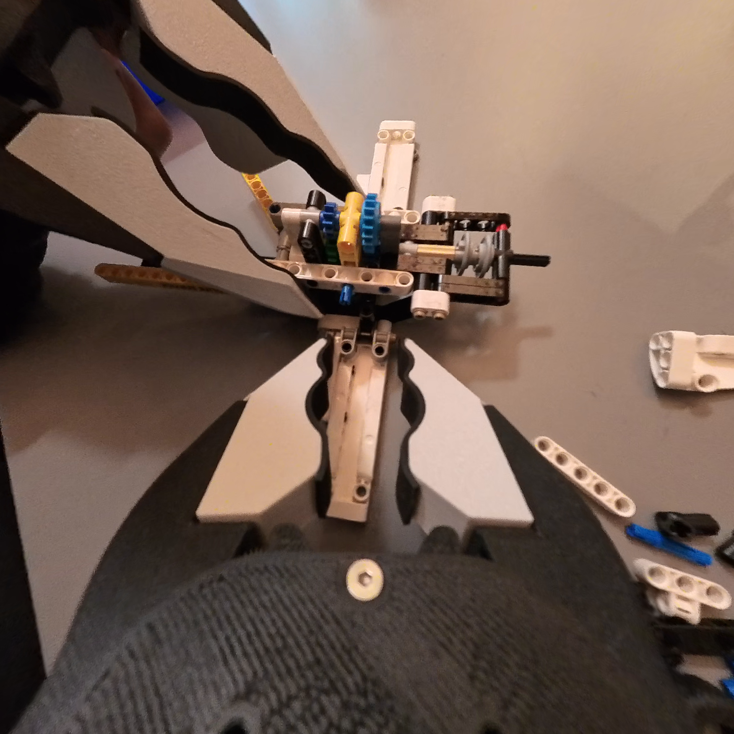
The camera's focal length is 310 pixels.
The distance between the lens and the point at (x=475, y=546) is 6cm.
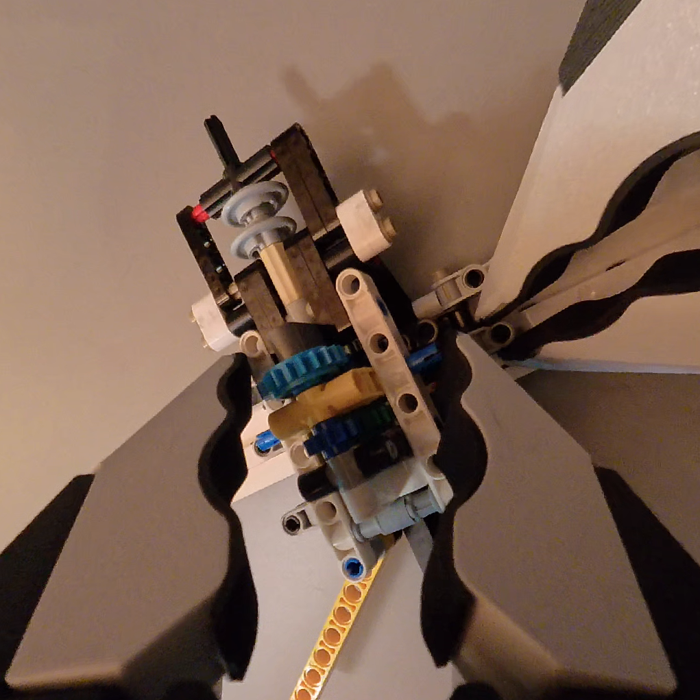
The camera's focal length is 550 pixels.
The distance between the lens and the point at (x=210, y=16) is 18cm.
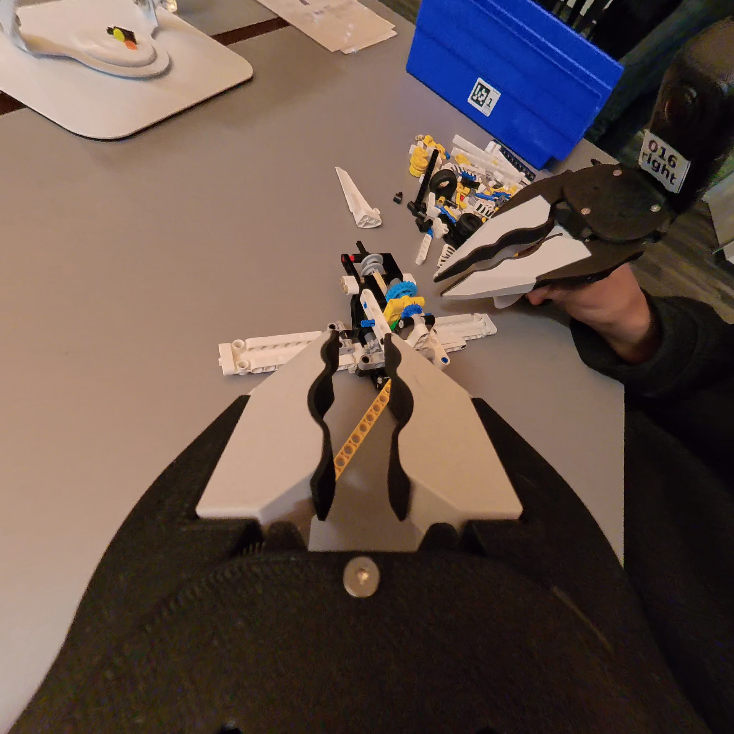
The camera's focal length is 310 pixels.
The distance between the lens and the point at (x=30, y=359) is 17cm.
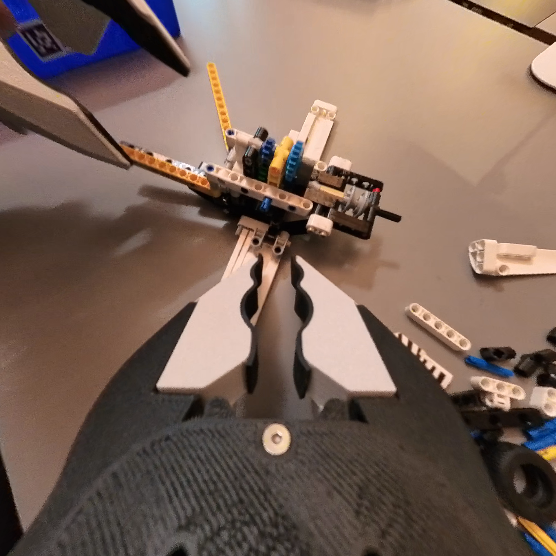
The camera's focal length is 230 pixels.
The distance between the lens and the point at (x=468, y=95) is 23cm.
